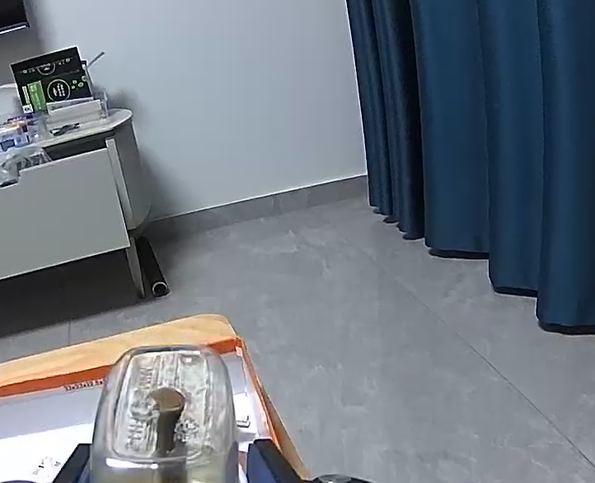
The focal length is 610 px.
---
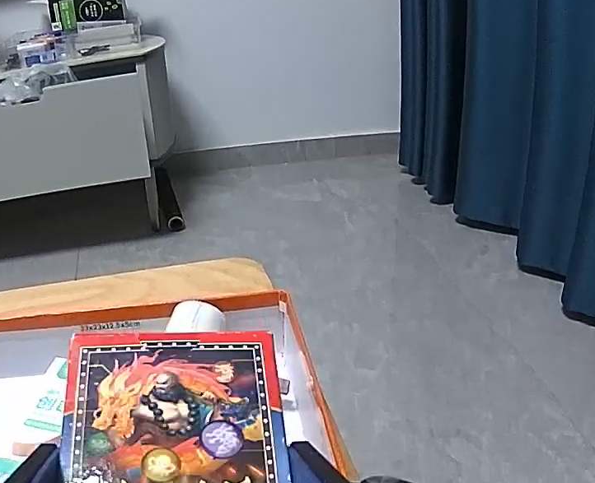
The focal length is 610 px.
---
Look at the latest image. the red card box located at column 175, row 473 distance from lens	5 inches
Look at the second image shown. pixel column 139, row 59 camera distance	52 inches
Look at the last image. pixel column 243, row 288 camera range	20 inches
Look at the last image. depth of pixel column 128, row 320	15 inches
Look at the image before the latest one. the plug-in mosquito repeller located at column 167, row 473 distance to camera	4 inches
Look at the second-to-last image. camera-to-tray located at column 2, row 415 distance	16 inches
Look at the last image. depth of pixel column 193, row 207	65 inches
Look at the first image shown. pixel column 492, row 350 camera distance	46 inches
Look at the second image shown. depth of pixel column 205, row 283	20 inches
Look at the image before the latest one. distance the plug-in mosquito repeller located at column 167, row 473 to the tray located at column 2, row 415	15 inches
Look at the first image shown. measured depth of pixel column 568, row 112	41 inches
